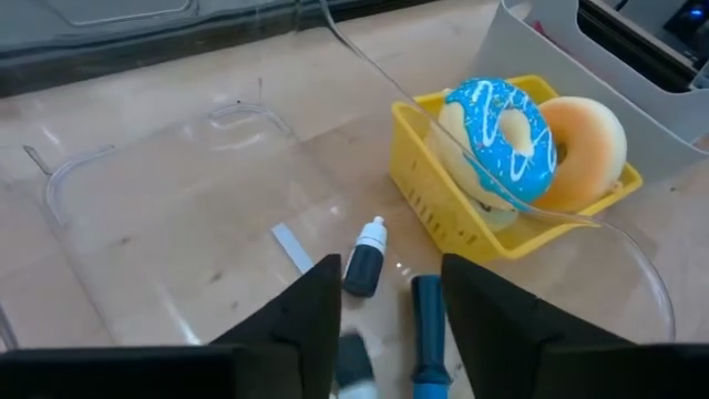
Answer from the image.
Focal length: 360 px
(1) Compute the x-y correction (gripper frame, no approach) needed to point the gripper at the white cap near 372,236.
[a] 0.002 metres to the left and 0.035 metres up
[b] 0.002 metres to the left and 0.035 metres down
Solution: [b] 0.002 metres to the left and 0.035 metres down
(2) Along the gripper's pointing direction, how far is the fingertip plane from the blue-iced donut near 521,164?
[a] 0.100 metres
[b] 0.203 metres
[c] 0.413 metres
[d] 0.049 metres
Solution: [a] 0.100 metres
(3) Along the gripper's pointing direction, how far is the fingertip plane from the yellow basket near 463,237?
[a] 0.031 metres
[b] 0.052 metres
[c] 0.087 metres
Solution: [c] 0.087 metres
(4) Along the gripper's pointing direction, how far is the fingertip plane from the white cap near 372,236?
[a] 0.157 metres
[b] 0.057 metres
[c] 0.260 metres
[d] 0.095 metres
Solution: [d] 0.095 metres
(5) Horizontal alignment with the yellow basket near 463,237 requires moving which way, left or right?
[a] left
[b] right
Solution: [b] right
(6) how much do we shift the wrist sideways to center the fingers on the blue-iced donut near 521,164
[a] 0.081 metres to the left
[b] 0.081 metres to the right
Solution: [b] 0.081 metres to the right
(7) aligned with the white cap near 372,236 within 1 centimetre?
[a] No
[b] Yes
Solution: [a] No
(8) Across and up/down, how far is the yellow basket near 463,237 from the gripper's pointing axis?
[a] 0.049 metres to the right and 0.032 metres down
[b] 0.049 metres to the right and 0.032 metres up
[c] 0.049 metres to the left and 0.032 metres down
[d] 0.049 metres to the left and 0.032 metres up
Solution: [a] 0.049 metres to the right and 0.032 metres down
